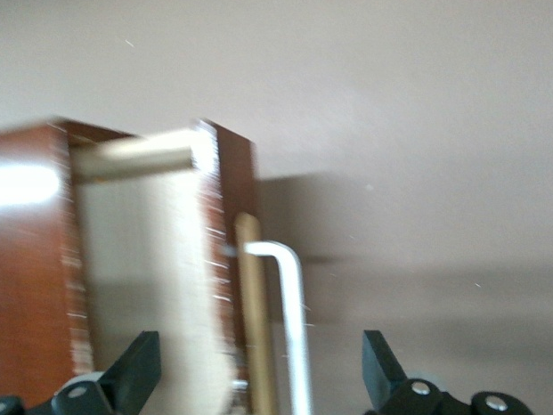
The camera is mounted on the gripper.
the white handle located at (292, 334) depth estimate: 9.4 inches
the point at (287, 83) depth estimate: 15.1 inches
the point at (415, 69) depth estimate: 13.5 inches
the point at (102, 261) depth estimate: 9.5 inches
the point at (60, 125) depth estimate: 8.6 inches
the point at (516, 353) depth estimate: 12.8 inches
